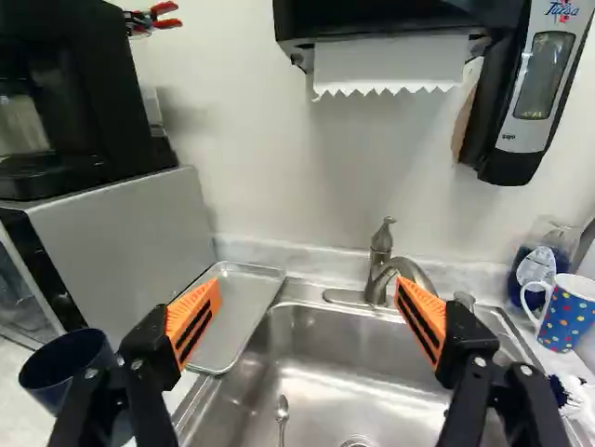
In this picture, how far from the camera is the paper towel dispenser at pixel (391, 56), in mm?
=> 293 mm
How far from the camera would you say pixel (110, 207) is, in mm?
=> 378 mm
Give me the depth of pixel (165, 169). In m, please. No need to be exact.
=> 0.52 m
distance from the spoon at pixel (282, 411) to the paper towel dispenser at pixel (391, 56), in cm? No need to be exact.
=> 72 cm
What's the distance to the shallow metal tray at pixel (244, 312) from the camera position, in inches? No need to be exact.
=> 21 in
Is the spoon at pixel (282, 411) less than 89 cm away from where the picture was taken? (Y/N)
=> Y
